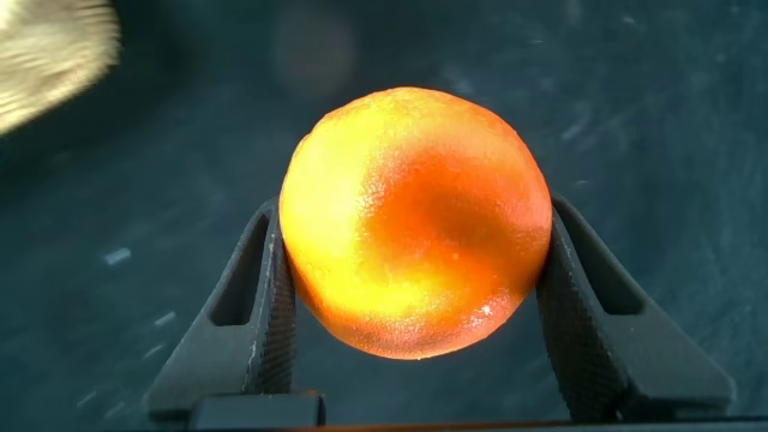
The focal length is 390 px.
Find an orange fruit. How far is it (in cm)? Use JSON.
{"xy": [417, 204], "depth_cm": 8.3}
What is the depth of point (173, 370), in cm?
7.3
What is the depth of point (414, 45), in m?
0.199
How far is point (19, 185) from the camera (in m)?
0.161
